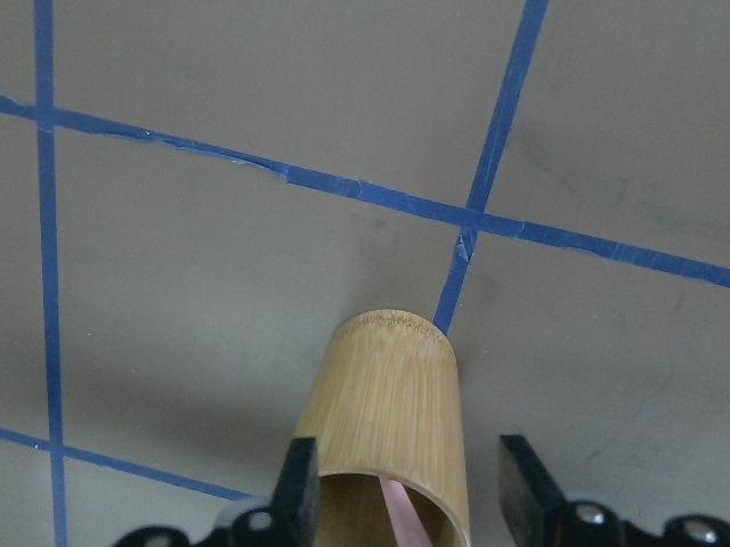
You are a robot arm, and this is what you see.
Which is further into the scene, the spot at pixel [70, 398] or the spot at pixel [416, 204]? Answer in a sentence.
Of the two, the spot at pixel [70, 398] and the spot at pixel [416, 204], the farther is the spot at pixel [70, 398].

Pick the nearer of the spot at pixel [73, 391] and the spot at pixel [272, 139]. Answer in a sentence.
Measured from the camera, the closer of the spot at pixel [73, 391] and the spot at pixel [272, 139] is the spot at pixel [272, 139].

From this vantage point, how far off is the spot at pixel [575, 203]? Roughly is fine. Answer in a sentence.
From the lens, the spot at pixel [575, 203] is about 273 mm away.

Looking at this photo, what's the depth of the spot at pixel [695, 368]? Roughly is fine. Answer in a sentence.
In camera coordinates, the spot at pixel [695, 368] has a depth of 299 mm.

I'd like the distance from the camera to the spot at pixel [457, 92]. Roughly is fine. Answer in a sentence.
The camera's distance to the spot at pixel [457, 92] comes out to 259 mm.

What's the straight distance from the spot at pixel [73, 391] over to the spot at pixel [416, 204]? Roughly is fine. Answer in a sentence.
distance from the spot at pixel [73, 391] to the spot at pixel [416, 204] is roughly 265 mm

